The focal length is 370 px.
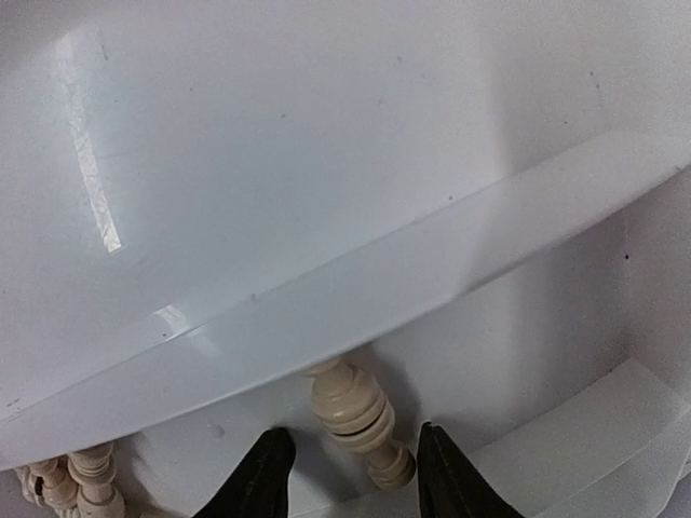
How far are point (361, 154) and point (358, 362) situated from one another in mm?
48

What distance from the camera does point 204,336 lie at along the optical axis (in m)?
0.07

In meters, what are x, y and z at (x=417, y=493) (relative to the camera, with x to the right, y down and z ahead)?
(0.022, 0.075, 0.099)

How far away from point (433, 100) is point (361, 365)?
0.06 meters

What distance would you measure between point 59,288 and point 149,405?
4.0 cm

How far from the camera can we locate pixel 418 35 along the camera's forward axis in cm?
6.2

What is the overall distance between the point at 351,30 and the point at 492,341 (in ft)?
0.26

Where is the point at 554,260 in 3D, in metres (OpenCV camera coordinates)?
(0.052, 0.001, 0.082)

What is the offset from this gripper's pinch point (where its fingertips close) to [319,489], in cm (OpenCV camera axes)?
(-1.0, 2.2, 0.8)

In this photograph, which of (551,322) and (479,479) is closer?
(479,479)

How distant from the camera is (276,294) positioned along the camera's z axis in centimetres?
7.6

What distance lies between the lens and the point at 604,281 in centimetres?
8.6

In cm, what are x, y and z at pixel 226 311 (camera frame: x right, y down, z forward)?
(-2.7, 1.2, 7.7)

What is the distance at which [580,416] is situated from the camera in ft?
0.32

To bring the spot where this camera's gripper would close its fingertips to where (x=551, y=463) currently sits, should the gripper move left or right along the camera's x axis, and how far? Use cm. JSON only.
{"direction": "right", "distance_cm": 6.1}

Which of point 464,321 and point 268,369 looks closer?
point 268,369

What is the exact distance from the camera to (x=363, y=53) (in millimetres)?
63

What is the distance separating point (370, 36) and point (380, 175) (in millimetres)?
28

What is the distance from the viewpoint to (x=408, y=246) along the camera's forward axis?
70 mm

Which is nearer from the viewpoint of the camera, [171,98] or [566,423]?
[171,98]

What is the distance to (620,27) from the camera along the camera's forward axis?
0.208 feet

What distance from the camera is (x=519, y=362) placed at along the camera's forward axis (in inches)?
3.61

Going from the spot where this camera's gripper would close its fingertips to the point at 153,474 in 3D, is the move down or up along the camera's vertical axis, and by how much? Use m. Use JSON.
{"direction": "down", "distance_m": 0.019}

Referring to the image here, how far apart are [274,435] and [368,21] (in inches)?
3.89

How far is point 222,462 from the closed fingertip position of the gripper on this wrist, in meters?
0.04
